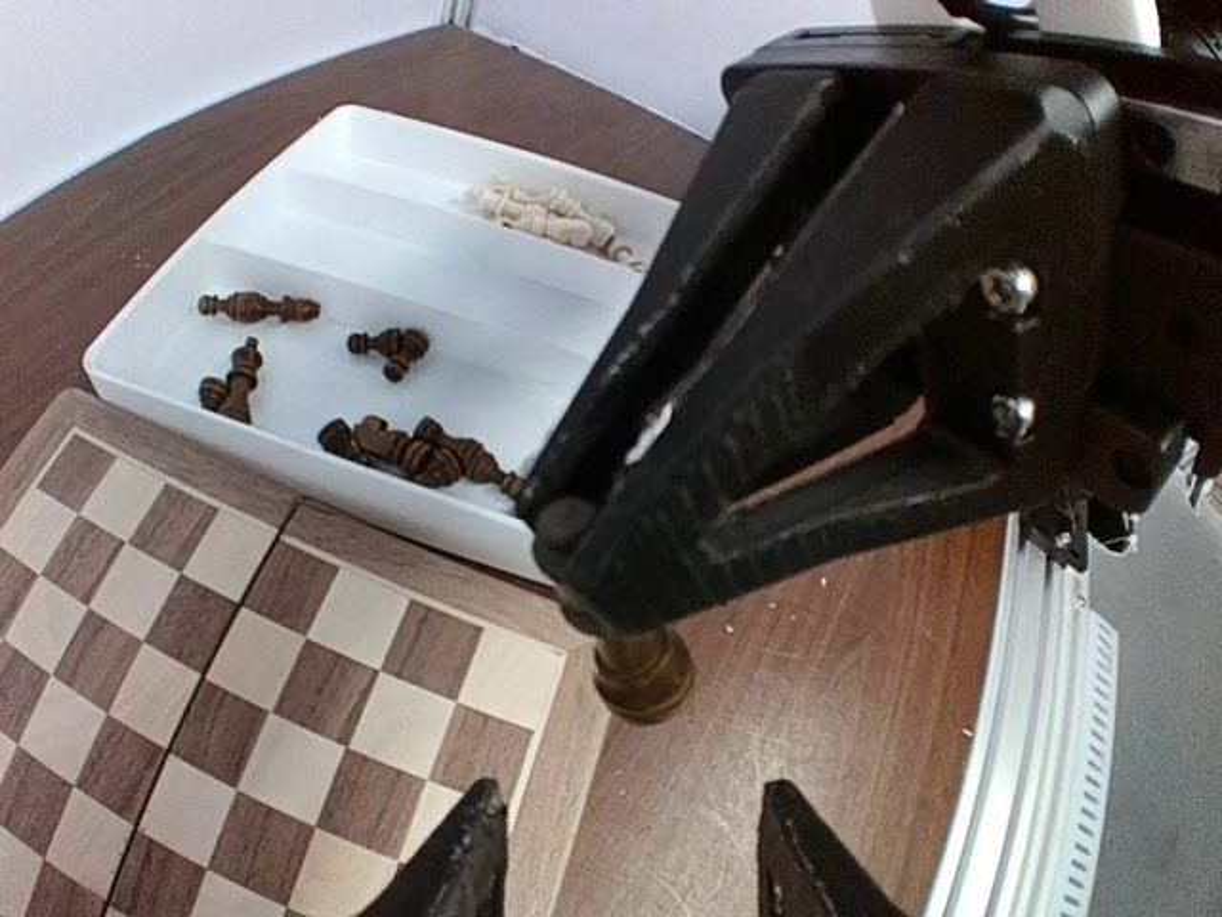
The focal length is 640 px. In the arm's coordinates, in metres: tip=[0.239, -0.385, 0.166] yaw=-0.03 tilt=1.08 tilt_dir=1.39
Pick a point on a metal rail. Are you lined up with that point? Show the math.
Metal rail: at (1051, 726)
Spot straight below the gripper: (526, 846)
Error right in the image ≈ 0.309 m
Error up in the image ≈ 0.052 m
Image right, in the arm's axes = (cos(yaw), sin(yaw)) = (cos(-0.03), sin(-0.03)) = (1.000, -0.030)
Image up, in the arm's axes = (-sin(yaw), cos(yaw)) = (0.030, 1.000)
Move = error right × image right + error up × image up = 0.309 × (1.000, -0.030) + 0.052 × (0.030, 1.000) = (0.311, 0.043) m
New position = tip + move = (0.239, -0.385) + (0.311, 0.043) = (0.550, -0.342) m
Length of the move = √(0.311² + 0.043²) = 0.314 m
Lined up (within 0.02 m)? 0.314 ≥ 0.02, so no
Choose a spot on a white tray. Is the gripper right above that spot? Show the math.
White tray: at (384, 213)
Spot straight below the gripper: (526, 846)
Error right in the image ≈ -0.124 m
Error up in the image ≈ 0.320 m
Image right, in the arm's axes = (cos(yaw), sin(yaw)) = (cos(-0.03), sin(-0.03)) = (1.000, -0.030)
Image up, in the arm's axes = (-sin(yaw), cos(yaw)) = (0.030, 1.000)
Move = error right × image right + error up × image up = -0.124 × (1.000, -0.030) + 0.320 × (0.030, 1.000) = (-0.114, 0.324) m
New position = tip + move = (0.239, -0.385) + (-0.114, 0.324) = (0.125, -0.061) m
Length of the move = √((-0.114)² + 0.324²) = 0.343 m
Lined up (within 0.02 m)? 0.343 ≥ 0.02, so no
